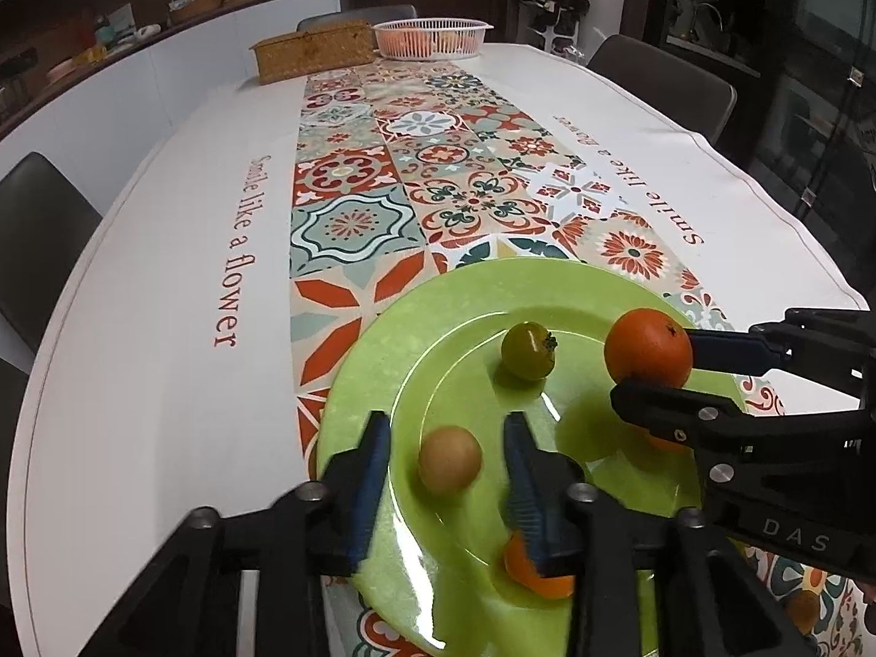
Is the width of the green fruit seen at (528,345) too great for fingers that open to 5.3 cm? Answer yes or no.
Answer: No
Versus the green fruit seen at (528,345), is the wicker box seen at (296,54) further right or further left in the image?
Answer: Left
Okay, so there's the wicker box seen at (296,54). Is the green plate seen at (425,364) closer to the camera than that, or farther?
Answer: Closer
